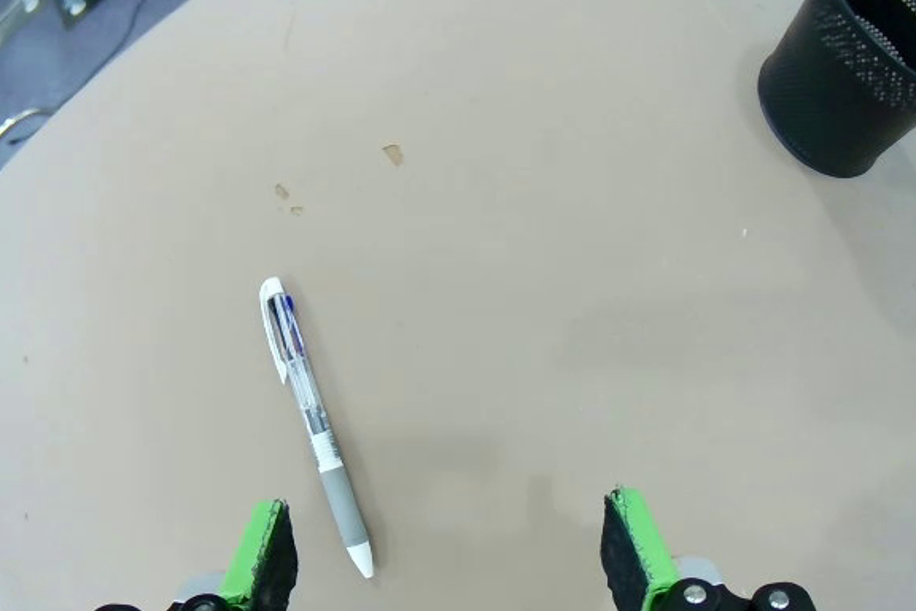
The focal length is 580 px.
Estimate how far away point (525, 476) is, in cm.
23.8
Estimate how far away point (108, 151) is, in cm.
28.9
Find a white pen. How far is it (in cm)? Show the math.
Position in the image: (315, 424)
Edge pixels: (267, 281), (361, 573)
Size in the image = √((361 - 267)² + (573 - 281)²) = 307 px
Real size ≈ 13.8 cm
Distance from the camera = focal length × real size / size in the image = 580 × 13.8 / 307 = 26.1 cm
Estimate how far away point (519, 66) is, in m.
0.26
